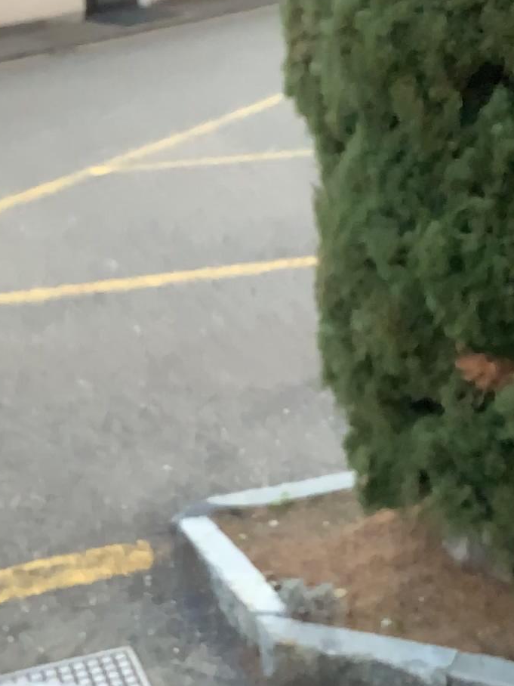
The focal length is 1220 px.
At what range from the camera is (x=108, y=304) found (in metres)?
4.77

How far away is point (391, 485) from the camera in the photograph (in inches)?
94.1

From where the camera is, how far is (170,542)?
2962mm

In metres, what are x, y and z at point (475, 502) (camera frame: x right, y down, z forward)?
(0.41, 0.30, 2.31)

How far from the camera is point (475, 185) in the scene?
1.97m

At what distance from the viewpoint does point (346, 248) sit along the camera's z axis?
2234 mm

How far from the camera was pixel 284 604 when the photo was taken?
2.50 meters

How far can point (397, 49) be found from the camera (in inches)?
76.6

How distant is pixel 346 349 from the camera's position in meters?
2.37

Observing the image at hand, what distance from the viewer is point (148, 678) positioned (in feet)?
8.05
